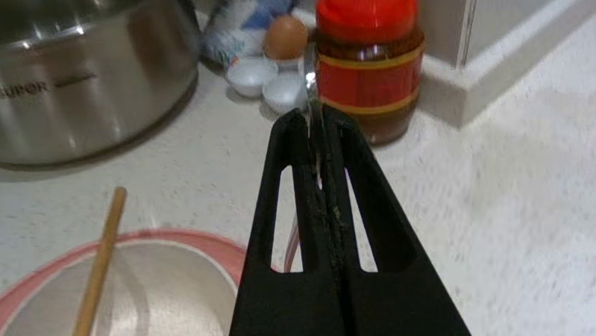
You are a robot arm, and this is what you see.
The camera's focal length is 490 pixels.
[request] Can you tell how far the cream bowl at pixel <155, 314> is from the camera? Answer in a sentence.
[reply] The cream bowl at pixel <155, 314> has a depth from the camera of 296 mm.
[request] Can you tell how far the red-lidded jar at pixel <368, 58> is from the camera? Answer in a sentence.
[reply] The red-lidded jar at pixel <368, 58> has a depth from the camera of 350 mm.
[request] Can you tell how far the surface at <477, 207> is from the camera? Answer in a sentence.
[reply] The surface at <477, 207> has a depth from the camera of 355 mm.
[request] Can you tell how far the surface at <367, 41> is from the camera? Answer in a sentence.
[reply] The surface at <367, 41> has a depth from the camera of 346 mm.
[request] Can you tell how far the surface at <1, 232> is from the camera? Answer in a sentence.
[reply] The surface at <1, 232> has a depth from the camera of 368 mm.
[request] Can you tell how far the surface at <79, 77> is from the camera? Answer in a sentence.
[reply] The surface at <79, 77> has a depth from the camera of 357 mm.
